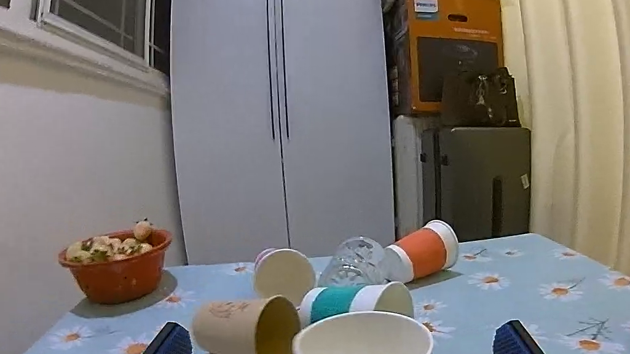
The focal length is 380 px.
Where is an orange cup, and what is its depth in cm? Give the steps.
Pixel: (429, 249)
Edge pixels: (414, 231), (431, 274)
Apparent span = sqrt((431 - 414)**2 + (274 - 231)**2) = 46 px
Physical span ~ 6.3 cm
Depth = focal length * physical span / apparent span = 380 * 6.3 / 46 = 52.0 cm
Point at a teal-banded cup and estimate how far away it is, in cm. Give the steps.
Pixel: (324, 302)
Edge pixels: (300, 307), (411, 298)
Apparent span = sqrt((411 - 300)**2 + (307 - 298)**2) = 111 px
Physical span ~ 10.5 cm
Depth = focal length * physical span / apparent span = 380 * 10.5 / 111 = 35.9 cm
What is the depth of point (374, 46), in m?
1.633
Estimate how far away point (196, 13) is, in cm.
149.1
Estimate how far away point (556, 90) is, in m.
1.130
